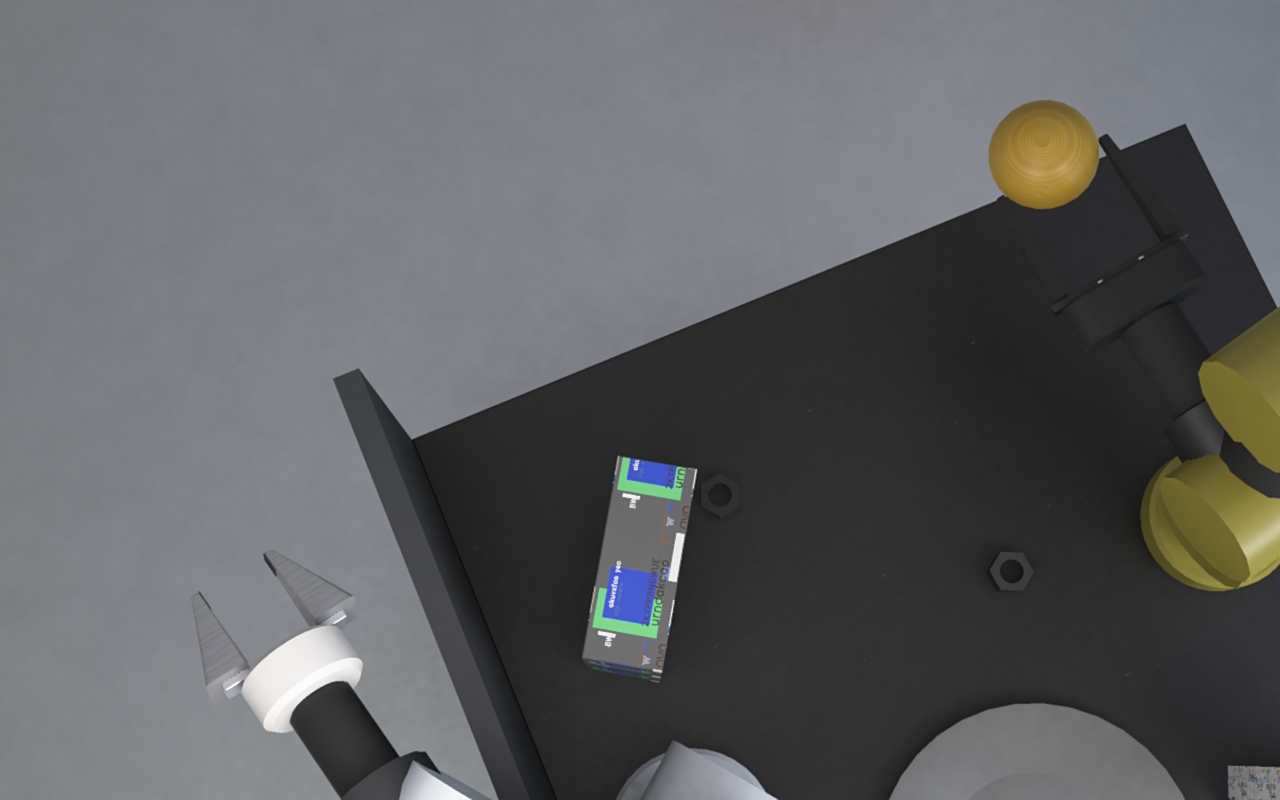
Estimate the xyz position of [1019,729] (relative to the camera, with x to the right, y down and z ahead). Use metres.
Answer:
(0.314, 0.272, 1.484)

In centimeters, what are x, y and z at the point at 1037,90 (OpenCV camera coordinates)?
(56.0, -43.6, 253.1)

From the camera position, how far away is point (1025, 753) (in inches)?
58.51

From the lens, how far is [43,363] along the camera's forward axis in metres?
2.457

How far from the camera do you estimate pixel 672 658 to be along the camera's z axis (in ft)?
4.953

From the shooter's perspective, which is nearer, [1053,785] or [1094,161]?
[1094,161]

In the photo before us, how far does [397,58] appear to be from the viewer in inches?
100.03

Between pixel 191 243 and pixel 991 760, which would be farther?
pixel 191 243

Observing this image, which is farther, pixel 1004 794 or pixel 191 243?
pixel 191 243

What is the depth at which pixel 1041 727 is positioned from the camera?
148.4cm

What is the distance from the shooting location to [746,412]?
61.01 inches

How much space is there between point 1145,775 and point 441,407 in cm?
122.5

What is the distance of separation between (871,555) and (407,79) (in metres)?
1.279

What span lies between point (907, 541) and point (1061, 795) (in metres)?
0.243

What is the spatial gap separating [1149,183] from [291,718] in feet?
2.893

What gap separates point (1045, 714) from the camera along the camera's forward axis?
148.3cm

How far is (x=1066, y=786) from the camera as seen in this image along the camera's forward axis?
1.486 m

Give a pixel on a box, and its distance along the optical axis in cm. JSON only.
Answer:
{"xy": [638, 569], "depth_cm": 130.6}
